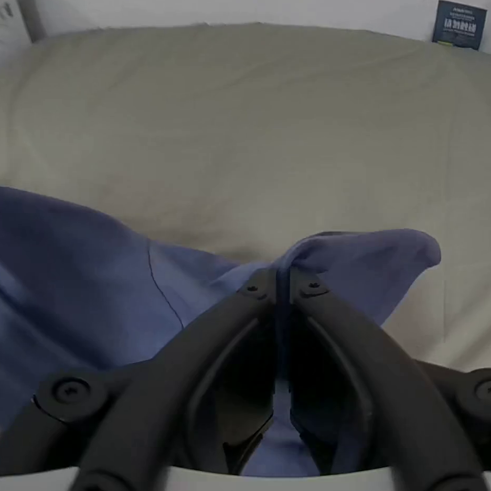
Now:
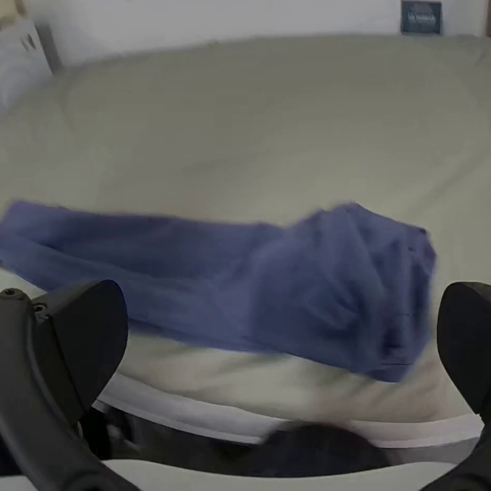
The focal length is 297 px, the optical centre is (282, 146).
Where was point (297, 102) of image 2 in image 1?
[270, 162]
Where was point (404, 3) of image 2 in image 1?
[441, 5]
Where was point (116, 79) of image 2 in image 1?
[78, 71]
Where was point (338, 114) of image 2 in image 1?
[324, 202]
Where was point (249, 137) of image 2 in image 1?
[187, 225]
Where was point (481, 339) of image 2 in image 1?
on the gripper
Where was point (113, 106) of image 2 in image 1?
[58, 118]
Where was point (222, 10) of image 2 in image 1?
out of view
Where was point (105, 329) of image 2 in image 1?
on the gripper
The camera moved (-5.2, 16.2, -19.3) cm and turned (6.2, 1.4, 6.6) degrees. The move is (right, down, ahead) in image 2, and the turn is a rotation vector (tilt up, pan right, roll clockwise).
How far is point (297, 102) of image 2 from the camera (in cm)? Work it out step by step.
Same point in image 1: (270, 162)
Lens distortion: small
Corrected for the turn = (270, 162) rotated by (-6.2, -1.4, -6.6) degrees = (266, 196)
Parallax in y = 196 - 102 = 94 px
Pixels from centre = 196 - 146 = 50 px
Depth = (focal length × move down - pixels from centre × move ahead) / parallax = (297 × 16.2 - 50 × (-19.3)) / 94 = (4811.4 - (-965)) / 94 = 5776.4 / 94 = 61.5 cm
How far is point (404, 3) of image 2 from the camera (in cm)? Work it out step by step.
Same point in image 1: (441, 5)
Lens distortion: too large to triangulate
Depth ≈ 106.0 cm
